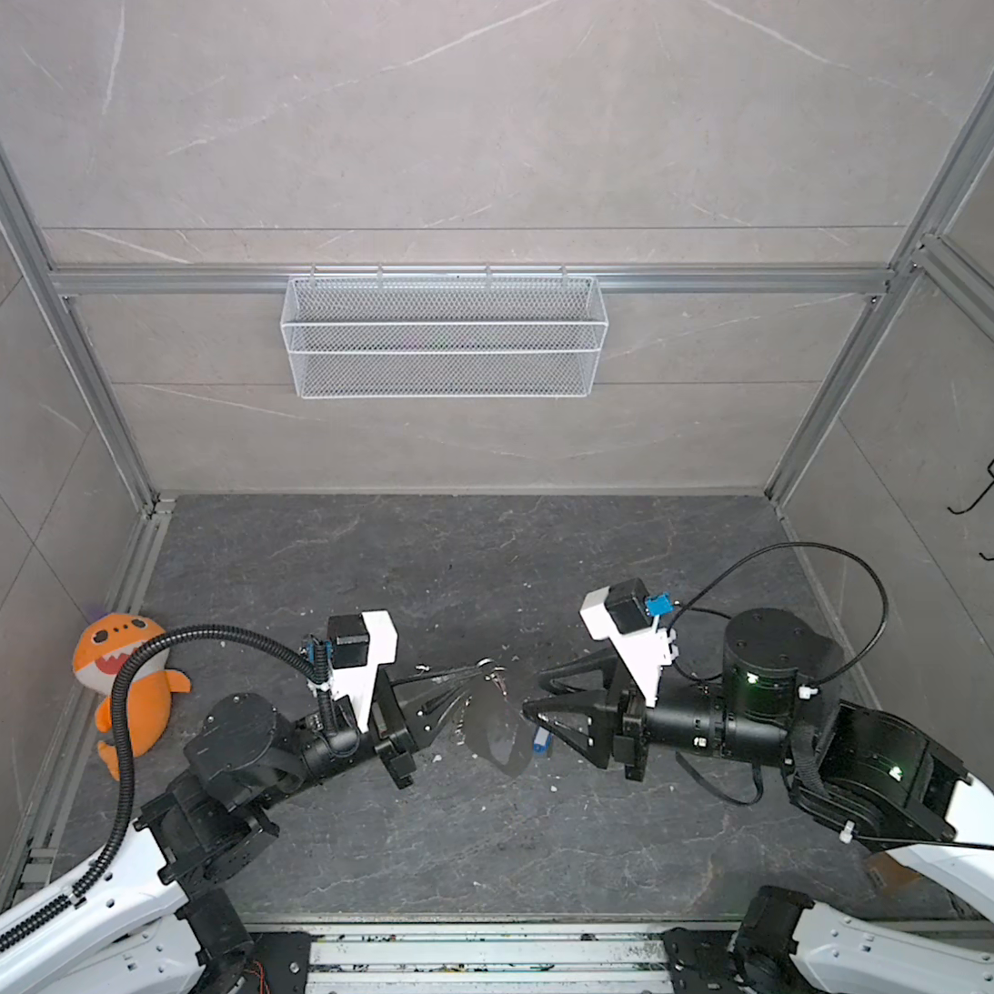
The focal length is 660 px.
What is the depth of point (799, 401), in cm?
110.4
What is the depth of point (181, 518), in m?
1.20
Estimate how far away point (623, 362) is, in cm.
104.1
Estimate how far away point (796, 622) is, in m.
0.45
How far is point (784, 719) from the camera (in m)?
0.46
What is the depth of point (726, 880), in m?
0.82
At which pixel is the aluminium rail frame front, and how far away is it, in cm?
(589, 990), 74.0 cm
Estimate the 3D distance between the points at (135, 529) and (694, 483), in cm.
106.0
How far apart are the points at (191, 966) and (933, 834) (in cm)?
60.8
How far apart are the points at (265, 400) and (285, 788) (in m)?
0.76
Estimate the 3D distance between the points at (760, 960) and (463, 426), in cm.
83.6
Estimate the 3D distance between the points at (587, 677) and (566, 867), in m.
0.27
